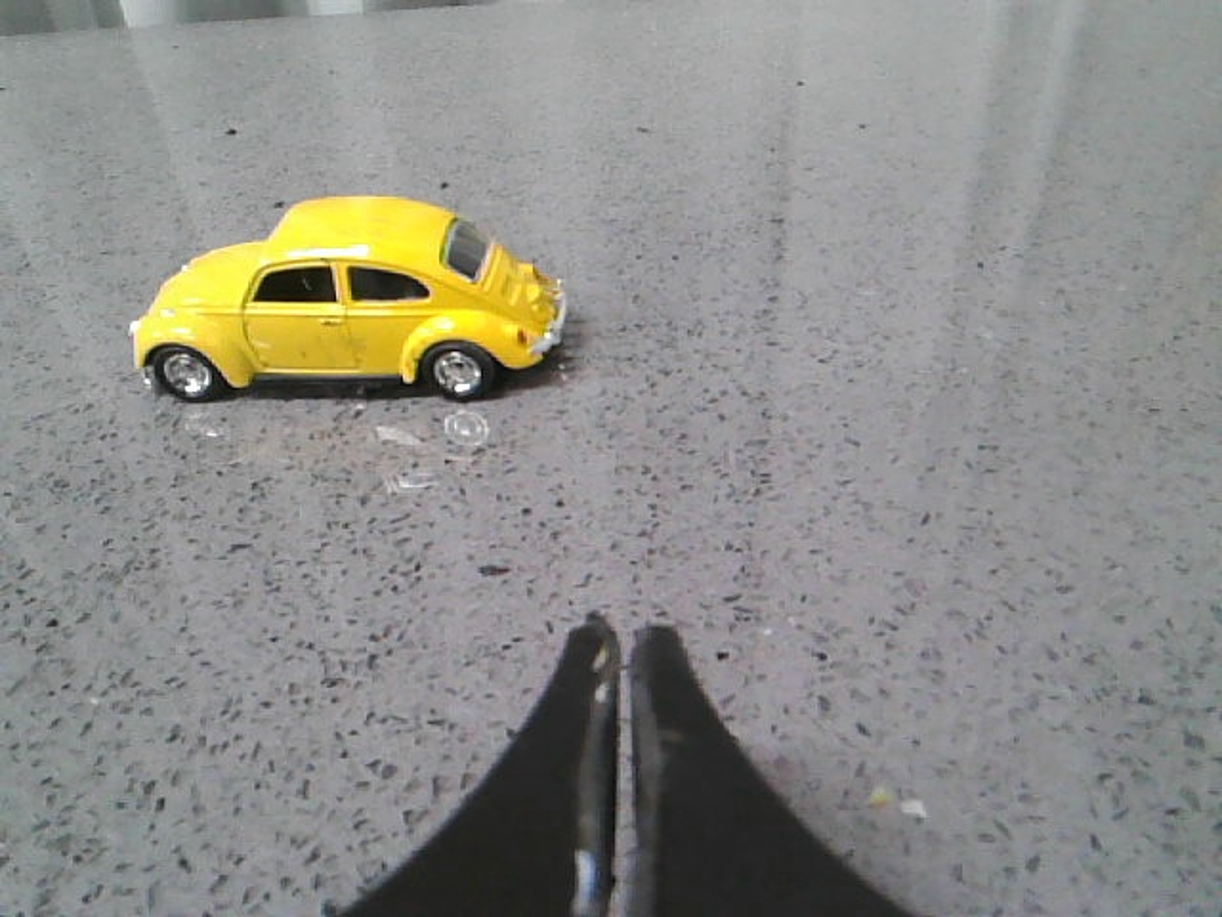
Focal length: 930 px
In the real world, how long is the whole yellow beetle seen at x=352, y=298? (Unit: cm) Format: JSON
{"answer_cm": 10.6}
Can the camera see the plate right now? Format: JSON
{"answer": false}
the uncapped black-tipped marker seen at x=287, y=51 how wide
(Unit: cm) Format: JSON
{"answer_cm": null}
